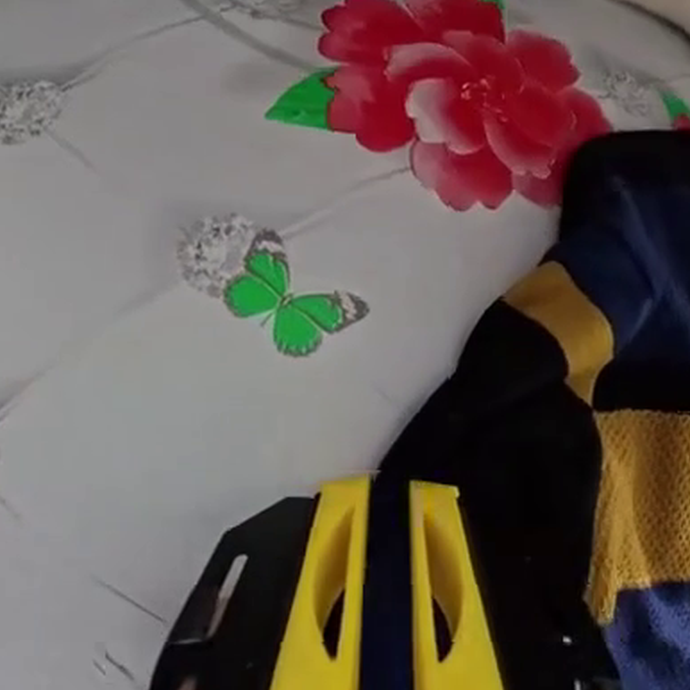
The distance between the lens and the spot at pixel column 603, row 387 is 24.2 cm.
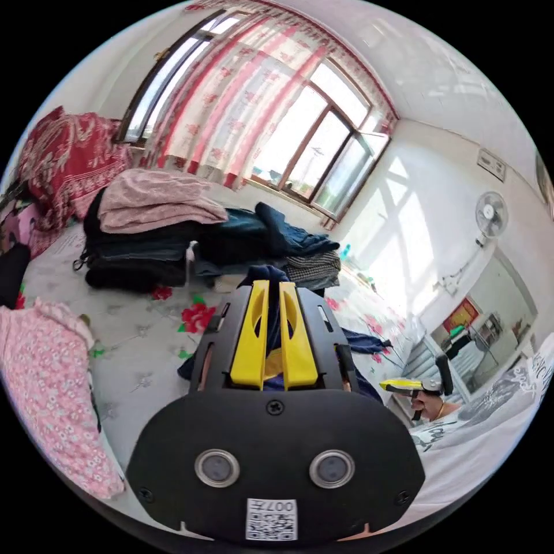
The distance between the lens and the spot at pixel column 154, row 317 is 49.7 cm.
